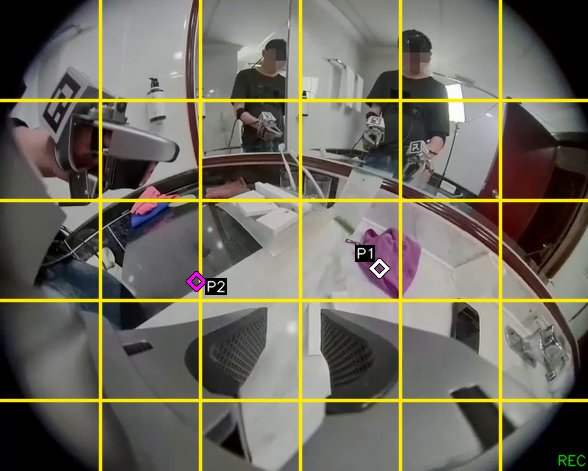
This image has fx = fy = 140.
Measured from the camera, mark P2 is 21.1 centimeters away.
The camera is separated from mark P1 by 22.3 centimeters.
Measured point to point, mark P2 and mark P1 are 33.0 centimeters apart.
